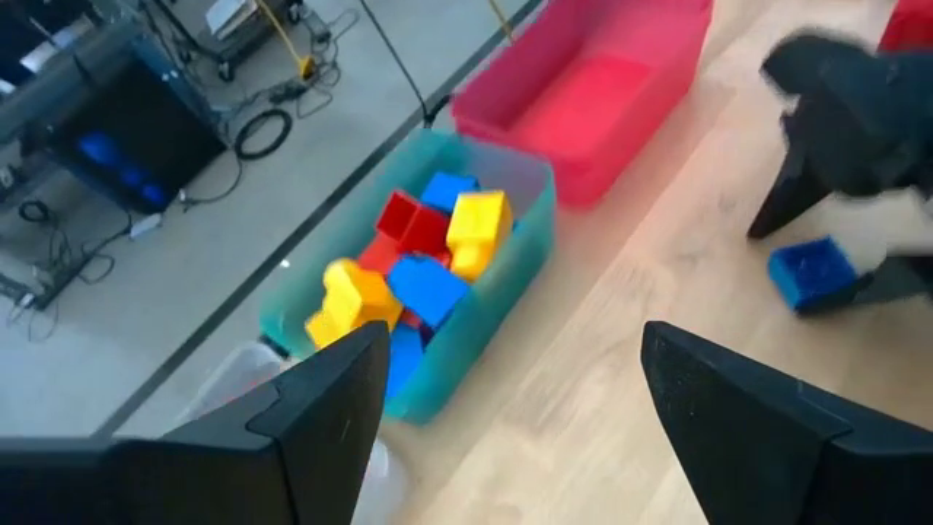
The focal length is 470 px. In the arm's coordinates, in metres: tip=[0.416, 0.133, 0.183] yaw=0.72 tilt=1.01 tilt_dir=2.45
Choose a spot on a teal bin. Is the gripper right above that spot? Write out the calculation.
Teal bin: at (506, 253)
Going straight down, the gripper lands at: (576, 500)
Offset right in the image ≈ -0.019 m
Offset up in the image ≈ 0.123 m
Image right, in the arm's axes = (cos(yaw), sin(yaw)) = (cos(0.72), sin(0.72)) = (0.752, 0.659)
Image up, in the arm's axes = (-sin(yaw), cos(yaw)) = (-0.659, 0.752)
Move = offset right × image right + offset up × image up = -0.019 × (0.752, 0.659) + 0.123 × (-0.659, 0.752) = (-0.095, 0.080) m
Target = tip + move = (0.416, 0.133) + (-0.095, 0.080) = (0.321, 0.213) m
Distance to move = √((-0.095)² + 0.080²) = 0.124 m
Lined up (within 0.02 m)? 0.124 ≥ 0.02, so no
